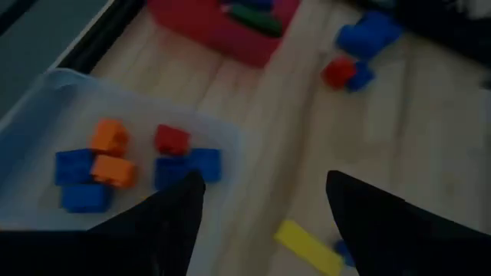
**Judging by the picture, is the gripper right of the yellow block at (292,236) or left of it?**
left

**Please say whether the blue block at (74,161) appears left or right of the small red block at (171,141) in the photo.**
left

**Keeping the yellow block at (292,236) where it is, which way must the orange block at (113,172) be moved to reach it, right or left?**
right

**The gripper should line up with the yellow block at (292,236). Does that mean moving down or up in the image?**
down

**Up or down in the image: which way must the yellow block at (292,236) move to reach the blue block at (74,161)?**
up

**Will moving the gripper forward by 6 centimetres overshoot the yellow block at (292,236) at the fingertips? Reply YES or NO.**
NO

